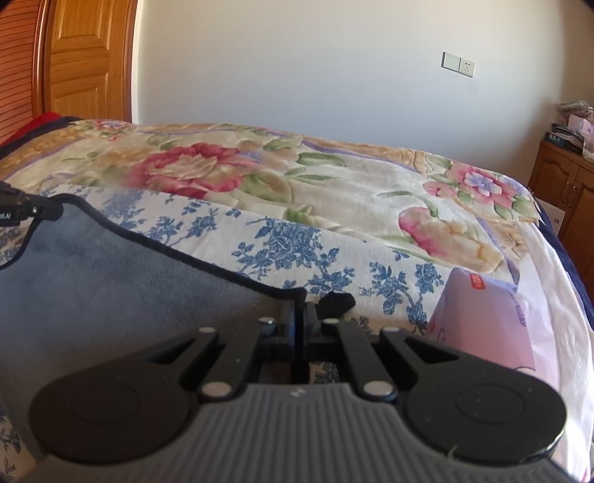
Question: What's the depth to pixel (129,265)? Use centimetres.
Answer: 18.8 centimetres

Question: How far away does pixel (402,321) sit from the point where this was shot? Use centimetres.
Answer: 18.8 centimetres

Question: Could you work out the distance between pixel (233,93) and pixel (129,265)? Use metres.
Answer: 1.427 metres

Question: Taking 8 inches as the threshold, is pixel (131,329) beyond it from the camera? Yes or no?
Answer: no

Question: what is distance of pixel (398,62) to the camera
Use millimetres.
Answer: 1034 millimetres

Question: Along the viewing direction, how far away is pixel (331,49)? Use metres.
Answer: 1.084 metres

